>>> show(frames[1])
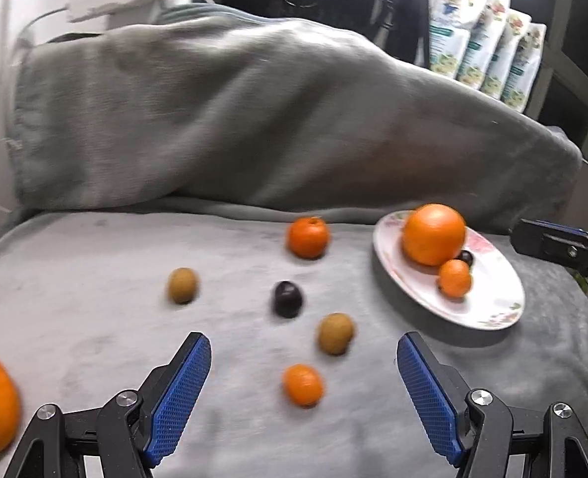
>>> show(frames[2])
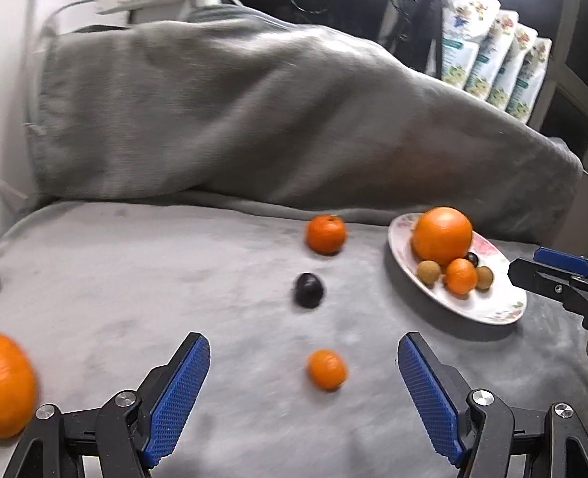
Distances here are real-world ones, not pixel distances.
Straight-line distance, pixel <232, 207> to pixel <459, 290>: 263 mm.
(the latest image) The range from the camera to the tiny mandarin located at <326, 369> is 183 mm.
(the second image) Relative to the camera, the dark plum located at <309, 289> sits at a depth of 240 mm.
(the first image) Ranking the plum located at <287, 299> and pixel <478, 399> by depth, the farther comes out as the plum located at <287, 299>.
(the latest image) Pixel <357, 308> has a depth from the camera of 253 mm.
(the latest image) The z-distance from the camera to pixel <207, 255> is 271 mm.
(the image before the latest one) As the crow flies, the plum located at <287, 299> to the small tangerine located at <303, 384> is 72 mm.
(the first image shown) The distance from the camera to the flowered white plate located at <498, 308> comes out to 249 mm.
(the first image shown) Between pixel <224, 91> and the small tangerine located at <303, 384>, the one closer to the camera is the small tangerine located at <303, 384>.
